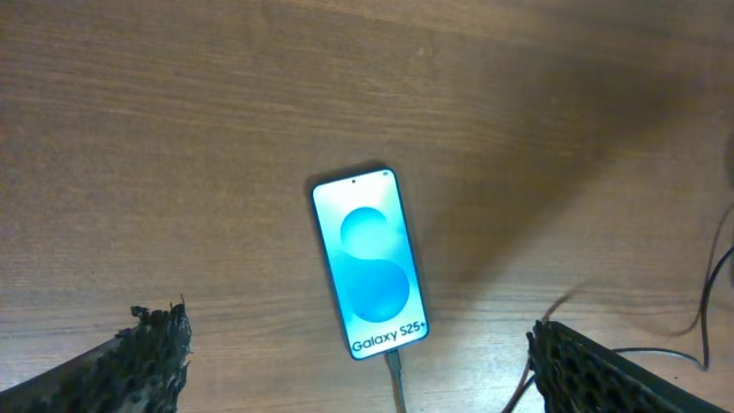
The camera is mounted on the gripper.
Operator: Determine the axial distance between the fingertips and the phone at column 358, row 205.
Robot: Approximately 0.213 metres.
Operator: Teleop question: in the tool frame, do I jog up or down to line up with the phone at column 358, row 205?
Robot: Down.
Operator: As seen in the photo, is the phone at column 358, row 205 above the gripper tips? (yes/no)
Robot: Yes.
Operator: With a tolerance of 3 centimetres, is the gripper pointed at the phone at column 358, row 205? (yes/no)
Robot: No.
